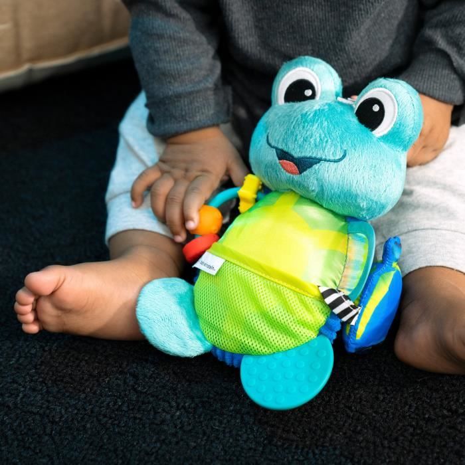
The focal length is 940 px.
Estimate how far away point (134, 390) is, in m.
0.68
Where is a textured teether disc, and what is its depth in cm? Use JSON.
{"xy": [288, 374], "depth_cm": 64.1}
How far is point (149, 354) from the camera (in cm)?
70.0
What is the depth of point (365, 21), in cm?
78.0
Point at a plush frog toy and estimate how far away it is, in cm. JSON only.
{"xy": [299, 240], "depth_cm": 65.2}
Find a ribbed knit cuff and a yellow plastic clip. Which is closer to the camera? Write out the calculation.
Ribbed knit cuff: at (189, 112), depth: about 80.8 cm
Yellow plastic clip: at (248, 192), depth: about 71.5 cm
Comparison: 71.5 < 80.8
Closer to the camera: yellow plastic clip
